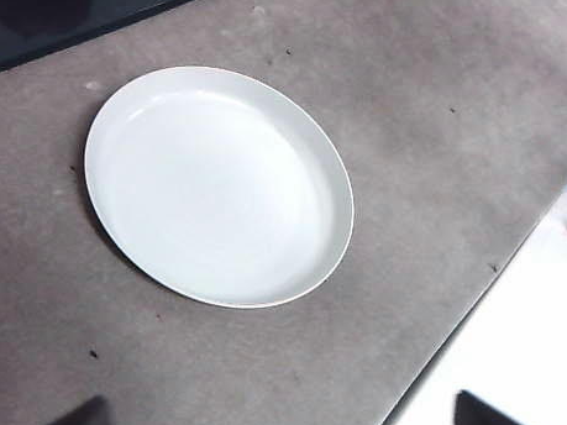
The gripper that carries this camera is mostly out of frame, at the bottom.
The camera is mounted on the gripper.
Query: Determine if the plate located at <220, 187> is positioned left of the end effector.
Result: Yes
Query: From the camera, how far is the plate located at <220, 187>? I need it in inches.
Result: 15.4 in
